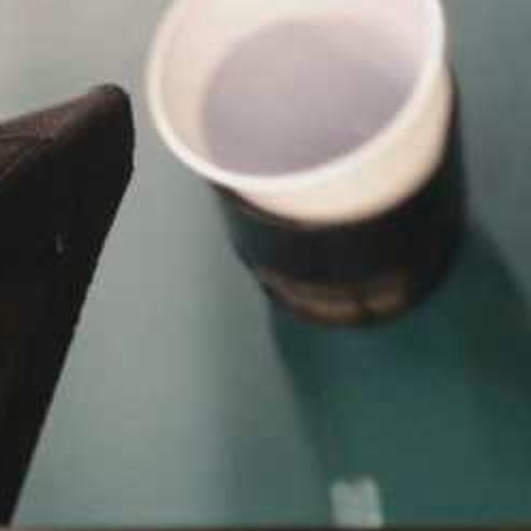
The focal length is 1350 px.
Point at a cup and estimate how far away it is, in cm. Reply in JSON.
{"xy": [298, 58], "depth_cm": 38.2}
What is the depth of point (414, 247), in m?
0.37
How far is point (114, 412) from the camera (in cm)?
38.0
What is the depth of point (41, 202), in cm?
9.9
